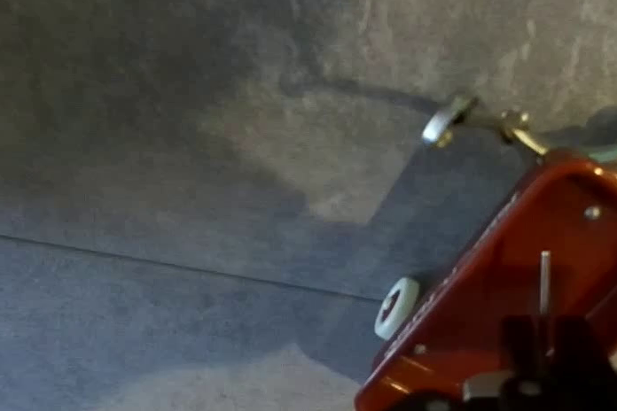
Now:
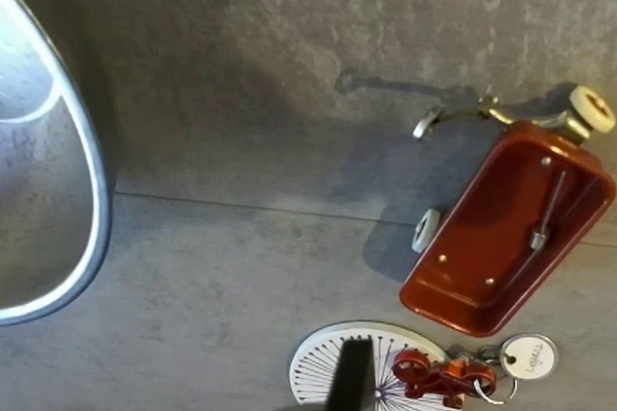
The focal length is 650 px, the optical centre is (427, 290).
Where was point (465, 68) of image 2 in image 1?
[484, 79]
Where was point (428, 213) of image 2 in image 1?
[402, 285]
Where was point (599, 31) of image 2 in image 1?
out of view
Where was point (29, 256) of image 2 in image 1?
out of view
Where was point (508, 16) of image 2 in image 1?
[557, 6]
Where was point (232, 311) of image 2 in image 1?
[100, 408]
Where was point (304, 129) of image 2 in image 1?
[233, 150]
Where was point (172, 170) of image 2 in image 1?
[21, 196]
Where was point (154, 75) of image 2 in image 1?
[2, 46]
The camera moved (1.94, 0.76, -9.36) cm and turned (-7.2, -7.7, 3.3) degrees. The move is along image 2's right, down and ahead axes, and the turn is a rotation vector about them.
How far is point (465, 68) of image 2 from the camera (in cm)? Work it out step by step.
Same point in image 1: (484, 79)
Lens distortion: small
With the camera's turn undone = (484, 79) rotated by (7.2, 7.7, -3.3) degrees = (563, -27)
Disparity in x = 563 - 465 = 98 px
Pixels from centre = 563 - 427 = 136 px
Depth = (focal length · move right - pixels from centre · move ahead) / disparity = (650 · 1.94 - 136 · (-9.36)) / 98 = (1261 - (-1272.96)) / 98 = 2533.96 / 98 = 25.9 cm
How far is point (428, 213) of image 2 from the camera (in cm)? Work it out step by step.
Same point in image 1: (402, 285)
Lens distortion: small
With the camera's turn undone = (402, 285) rotated by (7.2, 7.7, -3.3) degrees = (487, 201)
Disparity in x = 487 - 428 = 59 px
Pixels from centre = 487 - 427 = 60 px
Depth = (focal length · move right - pixels from centre · move ahead) / disparity = (650 · 1.94 - 60 · (-9.36)) / 59 = (1261 - (-561.6)) / 59 = 1822.6 / 59 = 30.9 cm
